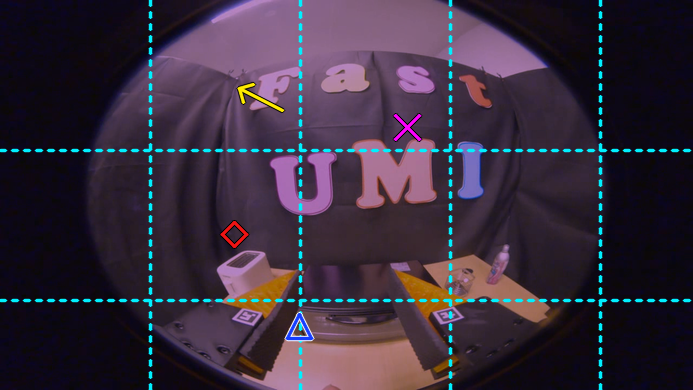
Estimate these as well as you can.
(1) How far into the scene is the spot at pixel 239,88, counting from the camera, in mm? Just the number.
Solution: 661
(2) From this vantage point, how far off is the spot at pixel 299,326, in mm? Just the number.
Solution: 284
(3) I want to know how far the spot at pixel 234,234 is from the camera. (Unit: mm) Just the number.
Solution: 759
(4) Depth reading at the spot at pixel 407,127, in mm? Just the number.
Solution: 680
